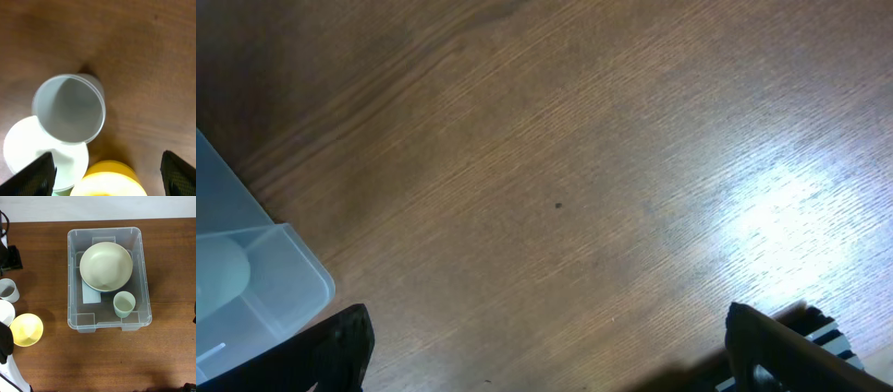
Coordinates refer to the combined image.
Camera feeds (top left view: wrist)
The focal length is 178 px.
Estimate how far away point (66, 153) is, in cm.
29.6
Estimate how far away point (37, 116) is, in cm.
19.4
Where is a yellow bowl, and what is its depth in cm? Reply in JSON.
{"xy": [99, 184], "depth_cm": 25.2}
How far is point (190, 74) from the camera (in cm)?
25.0
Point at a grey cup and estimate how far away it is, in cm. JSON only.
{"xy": [69, 109], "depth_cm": 26.6}
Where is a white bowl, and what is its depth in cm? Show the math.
Pixel: (25, 149)
Opposite edges: (6, 135), (82, 176)
Span in pixels = √((82 − 6)² + (176 − 135)²) = 86 px
True span ≈ 12.6 cm
Distance from the camera = focal length × true span ÷ span in pixels = 178 × 12.6 ÷ 86 = 26.1 cm
